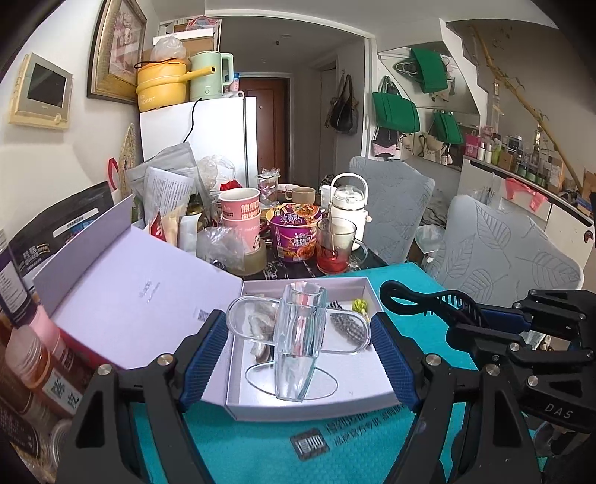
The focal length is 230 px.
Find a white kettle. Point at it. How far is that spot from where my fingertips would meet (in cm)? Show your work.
Where the fingertips would meet: pixel (296, 311), depth ≈ 13.1 cm
White kettle: pixel (348, 200), depth ≈ 52.0 cm
Ahead = object depth − fingertip depth = 52.0 − 13.1 = 38.9 cm
Right of the fingertips ≈ 12.3 cm
Down from the fingertips ≈ -15.4 cm
Distance = √(ahead² + right² + down²) = √(38.9² + 12.3² + (-15.4)²) = 43.6 cm
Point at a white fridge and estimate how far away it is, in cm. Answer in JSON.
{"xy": [224, 130], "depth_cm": 82.6}
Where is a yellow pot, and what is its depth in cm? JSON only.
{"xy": [160, 81], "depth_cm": 57.9}
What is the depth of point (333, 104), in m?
1.995
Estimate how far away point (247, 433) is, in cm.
21.1
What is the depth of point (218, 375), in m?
0.223
